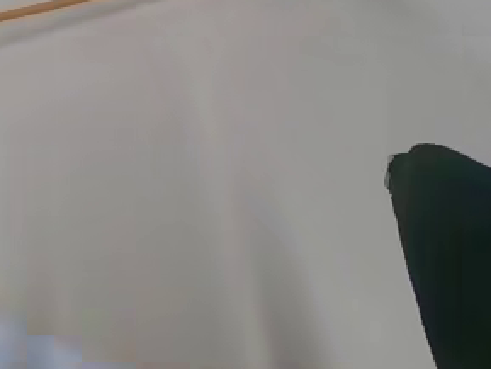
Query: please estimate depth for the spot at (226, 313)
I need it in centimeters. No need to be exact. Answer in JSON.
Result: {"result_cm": 20}
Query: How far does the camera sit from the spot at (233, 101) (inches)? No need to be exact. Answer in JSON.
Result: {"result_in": 10}
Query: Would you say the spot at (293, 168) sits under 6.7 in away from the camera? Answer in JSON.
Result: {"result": false}
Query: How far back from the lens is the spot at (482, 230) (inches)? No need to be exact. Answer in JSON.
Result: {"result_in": 3}
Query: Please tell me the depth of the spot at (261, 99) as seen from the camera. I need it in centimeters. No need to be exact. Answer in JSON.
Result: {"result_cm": 25}
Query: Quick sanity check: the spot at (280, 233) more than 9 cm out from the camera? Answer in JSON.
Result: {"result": true}
